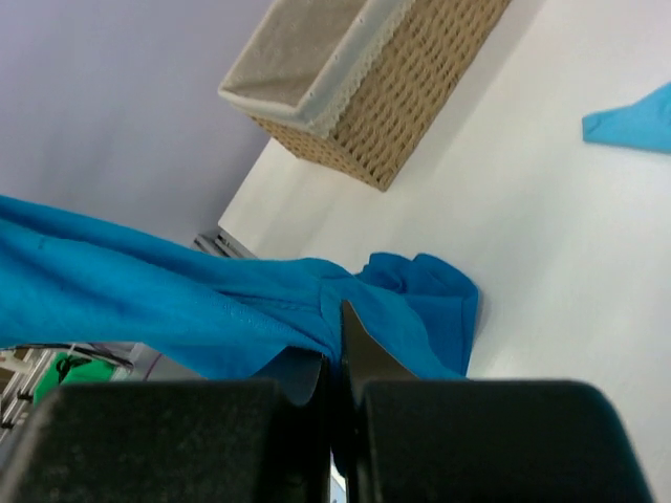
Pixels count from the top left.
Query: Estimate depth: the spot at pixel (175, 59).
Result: 71.7 cm
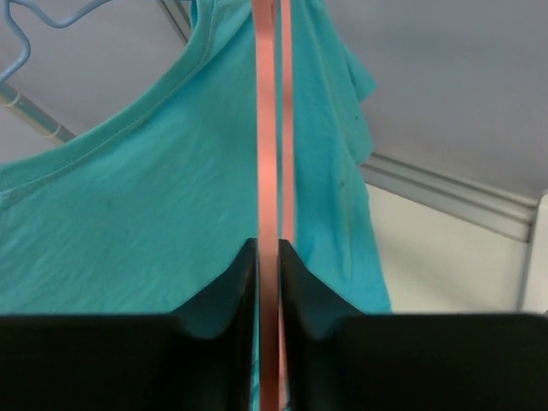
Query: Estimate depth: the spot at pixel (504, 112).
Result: 42.8 cm
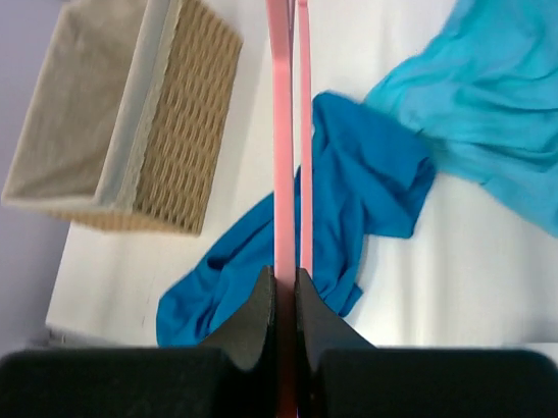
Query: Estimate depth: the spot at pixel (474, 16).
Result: 43.5 cm
